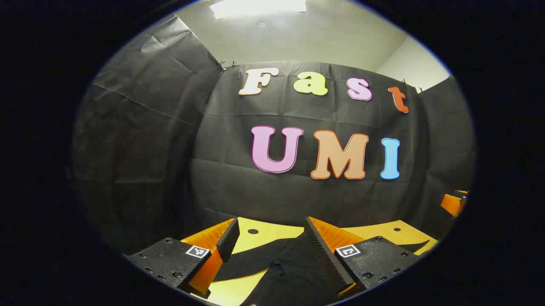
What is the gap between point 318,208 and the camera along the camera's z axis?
2.168 ft

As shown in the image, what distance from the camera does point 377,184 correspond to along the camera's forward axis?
0.58 m

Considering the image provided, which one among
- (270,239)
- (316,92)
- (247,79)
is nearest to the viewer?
(270,239)

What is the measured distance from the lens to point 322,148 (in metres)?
0.71

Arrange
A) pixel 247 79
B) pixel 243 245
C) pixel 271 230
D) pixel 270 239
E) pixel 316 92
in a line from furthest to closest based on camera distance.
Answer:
pixel 247 79
pixel 316 92
pixel 271 230
pixel 270 239
pixel 243 245

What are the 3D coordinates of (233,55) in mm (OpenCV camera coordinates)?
(-437, -1283, 1093)

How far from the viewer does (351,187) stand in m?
0.63

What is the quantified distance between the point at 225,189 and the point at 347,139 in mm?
793

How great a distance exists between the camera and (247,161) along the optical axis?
0.78 meters

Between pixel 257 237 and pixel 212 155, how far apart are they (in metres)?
0.60

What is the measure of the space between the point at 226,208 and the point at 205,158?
1.238ft

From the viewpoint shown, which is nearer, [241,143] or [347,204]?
[347,204]

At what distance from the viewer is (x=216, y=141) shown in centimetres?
82.6

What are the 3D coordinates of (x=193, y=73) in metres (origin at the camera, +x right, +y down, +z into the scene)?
(-0.568, -0.666, 0.686)

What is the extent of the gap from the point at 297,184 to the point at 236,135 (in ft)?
1.63

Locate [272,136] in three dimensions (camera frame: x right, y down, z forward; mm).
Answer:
(0, -119, 787)

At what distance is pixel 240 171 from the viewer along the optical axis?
30.16 inches

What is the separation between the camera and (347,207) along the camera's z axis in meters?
0.61

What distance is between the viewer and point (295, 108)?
789mm

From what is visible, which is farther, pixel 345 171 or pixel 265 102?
pixel 265 102

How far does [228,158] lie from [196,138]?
314mm

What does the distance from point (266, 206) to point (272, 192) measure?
0.10 meters

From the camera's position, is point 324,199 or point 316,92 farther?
point 316,92
